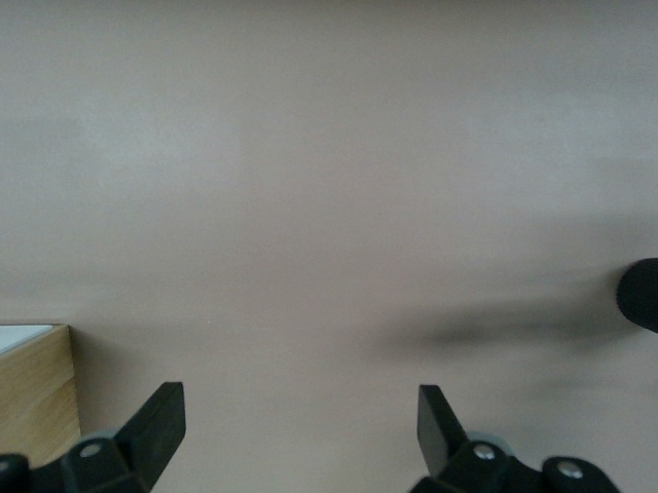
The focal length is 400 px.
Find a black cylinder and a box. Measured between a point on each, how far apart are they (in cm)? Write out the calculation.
Black cylinder: pixel (644, 292), depth ≈ 49.3 cm
Box: pixel (36, 395), depth ≈ 48.4 cm
Gap in the image plane ≈ 76.4 cm
Depth gap = 49.3 - 48.4 = 0.9 cm
Straight-line distance = √(gap in the image plane² + depth gap²) = √(76.4² + 0.9²) = 76.4 cm
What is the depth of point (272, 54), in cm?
49.2
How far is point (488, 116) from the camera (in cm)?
50.4
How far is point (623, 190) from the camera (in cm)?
51.8
